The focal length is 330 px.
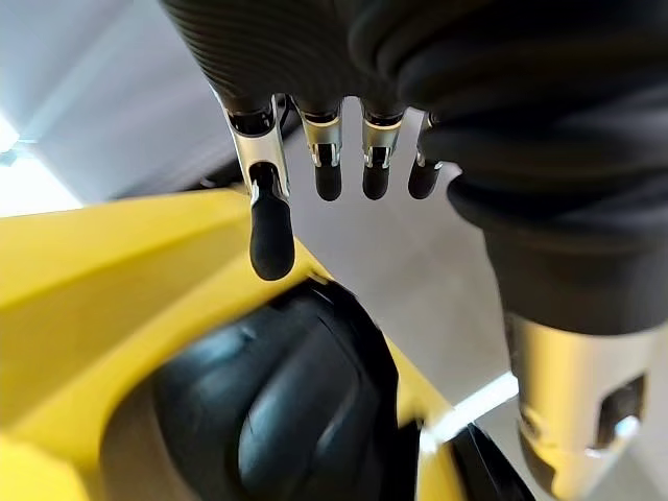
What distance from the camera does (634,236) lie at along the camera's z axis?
4.8 centimetres

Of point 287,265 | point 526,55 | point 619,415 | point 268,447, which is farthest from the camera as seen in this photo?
point 268,447

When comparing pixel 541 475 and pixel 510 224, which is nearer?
pixel 510 224

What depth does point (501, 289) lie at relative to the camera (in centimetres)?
6.8

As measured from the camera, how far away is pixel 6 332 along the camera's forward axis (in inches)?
5.68

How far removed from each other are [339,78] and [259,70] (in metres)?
0.019

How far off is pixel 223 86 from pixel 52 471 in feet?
0.465

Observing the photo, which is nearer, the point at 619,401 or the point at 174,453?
the point at 619,401

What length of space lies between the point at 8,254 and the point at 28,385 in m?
0.081

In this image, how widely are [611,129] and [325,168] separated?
151 millimetres

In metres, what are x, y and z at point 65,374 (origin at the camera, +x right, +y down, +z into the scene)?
(-0.121, 0.046, 0.143)

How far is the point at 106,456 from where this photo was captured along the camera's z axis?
0.423 feet

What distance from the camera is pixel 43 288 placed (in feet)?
0.555

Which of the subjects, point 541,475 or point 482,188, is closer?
point 482,188

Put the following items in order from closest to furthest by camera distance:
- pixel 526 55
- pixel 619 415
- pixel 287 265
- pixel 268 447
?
pixel 526 55, pixel 619 415, pixel 287 265, pixel 268 447

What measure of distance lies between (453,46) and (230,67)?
0.054 m

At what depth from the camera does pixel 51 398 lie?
0.133m

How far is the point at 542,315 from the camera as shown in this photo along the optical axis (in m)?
0.062

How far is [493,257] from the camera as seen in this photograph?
6.6 centimetres

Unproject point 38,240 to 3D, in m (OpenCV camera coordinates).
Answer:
(-0.171, -0.016, 0.184)

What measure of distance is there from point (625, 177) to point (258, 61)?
74 mm

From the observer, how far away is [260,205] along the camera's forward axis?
0.398 ft

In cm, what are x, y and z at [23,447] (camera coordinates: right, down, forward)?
(-11.3, 6.3, 11.5)
